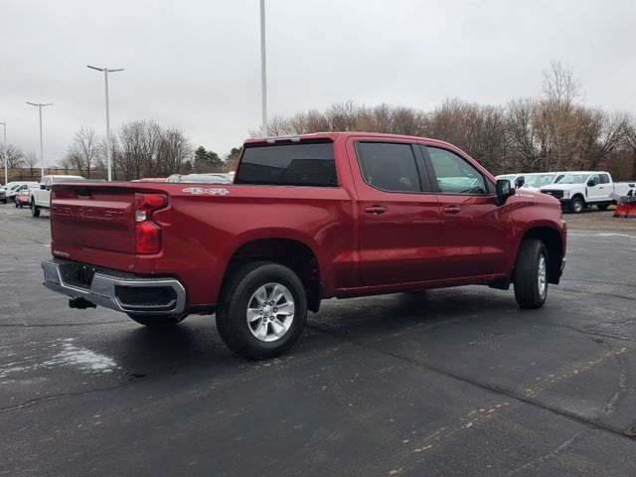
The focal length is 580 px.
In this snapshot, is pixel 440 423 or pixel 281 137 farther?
pixel 281 137

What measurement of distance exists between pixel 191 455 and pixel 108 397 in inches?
45.7

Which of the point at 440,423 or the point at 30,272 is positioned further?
the point at 30,272

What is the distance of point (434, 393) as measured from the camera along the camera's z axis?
4.14 meters

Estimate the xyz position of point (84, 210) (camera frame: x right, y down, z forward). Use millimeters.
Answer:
(-1940, -236, 4820)

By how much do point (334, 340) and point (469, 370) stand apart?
1.42 m

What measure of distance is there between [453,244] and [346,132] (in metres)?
1.63

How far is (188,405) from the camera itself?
3947mm

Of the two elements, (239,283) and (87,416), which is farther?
(239,283)

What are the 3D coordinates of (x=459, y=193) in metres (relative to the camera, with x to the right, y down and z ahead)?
(1.52, -0.49, 6.23)

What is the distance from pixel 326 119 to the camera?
62.2 meters

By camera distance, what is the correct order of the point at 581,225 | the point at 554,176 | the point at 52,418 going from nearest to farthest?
the point at 52,418 < the point at 581,225 < the point at 554,176

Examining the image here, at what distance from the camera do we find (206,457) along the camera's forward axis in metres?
3.20

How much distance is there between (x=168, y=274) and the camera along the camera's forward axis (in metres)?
4.34

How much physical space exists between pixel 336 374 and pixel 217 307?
1.10 meters

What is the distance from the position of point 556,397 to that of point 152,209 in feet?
10.4

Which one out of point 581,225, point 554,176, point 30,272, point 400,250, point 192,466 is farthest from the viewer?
point 554,176

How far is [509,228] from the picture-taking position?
21.6 ft

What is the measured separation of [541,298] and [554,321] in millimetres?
686

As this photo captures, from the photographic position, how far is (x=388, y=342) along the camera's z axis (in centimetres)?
549

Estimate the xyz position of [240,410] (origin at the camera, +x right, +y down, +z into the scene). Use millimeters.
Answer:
(-511, 1145, 3846)

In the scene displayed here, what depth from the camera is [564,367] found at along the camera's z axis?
4.70 meters

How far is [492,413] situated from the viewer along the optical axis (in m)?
3.77
